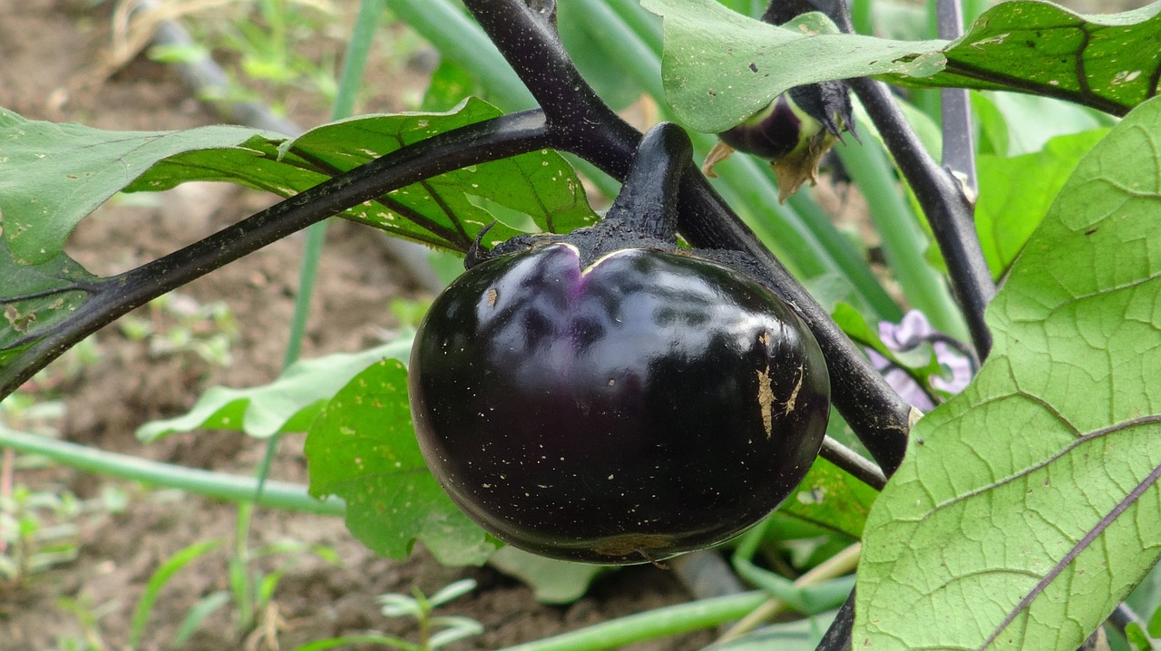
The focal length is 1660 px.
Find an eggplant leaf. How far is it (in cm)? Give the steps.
Pixel: (386, 473)
Opposite edges: (336, 394), (447, 564)
Apparent size = sqrt((447 - 336)**2 + (564 - 394)**2) = 203 px
Physical size ~ 6.3 cm
Distance from the camera = focal length * physical size / apparent size = 1660 * 6.3 / 203 = 51.5 cm
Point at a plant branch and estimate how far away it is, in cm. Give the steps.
Pixel: (936, 208)
Opposite edges: (873, 80), (990, 349)
Apparent size = sqrt((990 - 873)**2 + (349 - 80)**2) = 293 px
Physical size ~ 8.1 cm
Distance from the camera = focal length * physical size / apparent size = 1660 * 8.1 / 293 = 45.9 cm
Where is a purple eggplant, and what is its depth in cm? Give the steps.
Pixel: (614, 393)
Opposite edges: (409, 382), (827, 399)
Apparent size = sqrt((827 - 409)**2 + (399 - 382)**2) = 418 px
Physical size ~ 8.5 cm
Distance from the camera = focal length * physical size / apparent size = 1660 * 8.5 / 418 = 33.8 cm
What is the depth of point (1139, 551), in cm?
34.4
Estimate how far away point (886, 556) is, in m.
0.345
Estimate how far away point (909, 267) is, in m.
0.671
